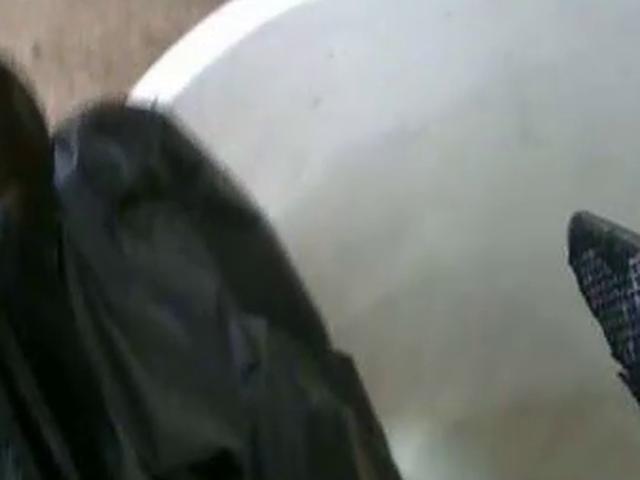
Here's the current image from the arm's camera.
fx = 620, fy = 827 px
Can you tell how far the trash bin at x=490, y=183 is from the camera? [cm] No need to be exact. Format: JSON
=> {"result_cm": 27}
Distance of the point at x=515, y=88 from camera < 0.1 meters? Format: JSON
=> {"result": false}
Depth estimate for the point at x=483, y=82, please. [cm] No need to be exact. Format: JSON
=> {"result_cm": 24}
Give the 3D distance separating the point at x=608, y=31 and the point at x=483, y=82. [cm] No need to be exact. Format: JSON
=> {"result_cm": 4}
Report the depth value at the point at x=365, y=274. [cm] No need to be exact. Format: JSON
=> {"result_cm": 29}
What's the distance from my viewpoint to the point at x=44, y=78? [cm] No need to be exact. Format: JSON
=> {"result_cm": 55}
